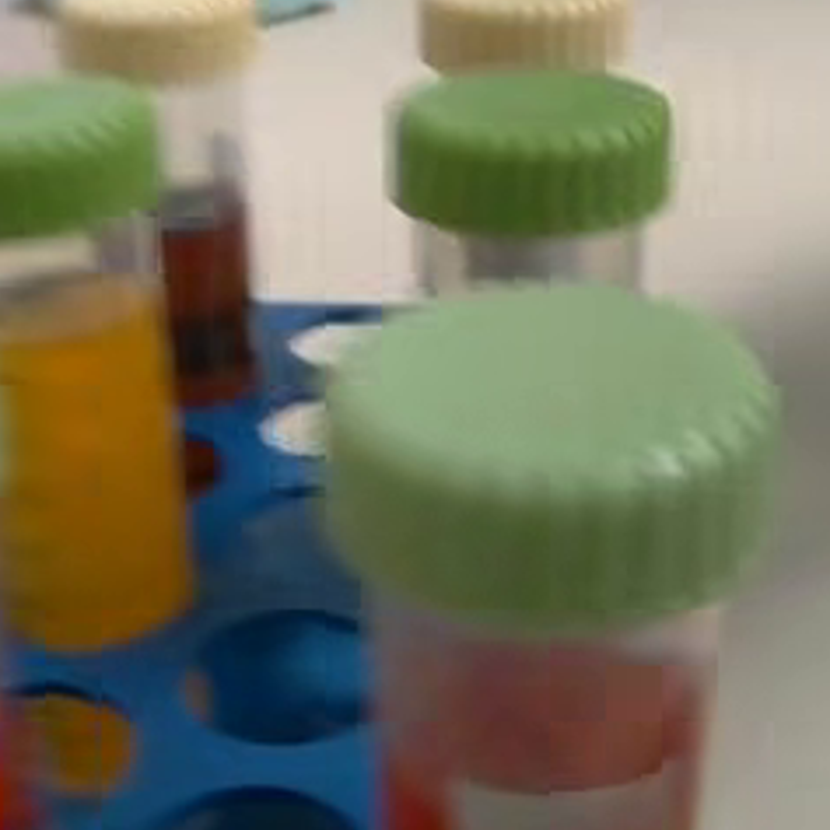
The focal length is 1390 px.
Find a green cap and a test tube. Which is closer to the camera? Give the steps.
Green cap: at (548, 453), depth ≈ 9.9 cm
Test tube: at (530, 173), depth ≈ 15.7 cm
Comparison: 9.9 < 15.7
Closer: green cap
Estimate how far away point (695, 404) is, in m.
0.104
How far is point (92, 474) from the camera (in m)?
0.197
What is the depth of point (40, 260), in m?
0.178
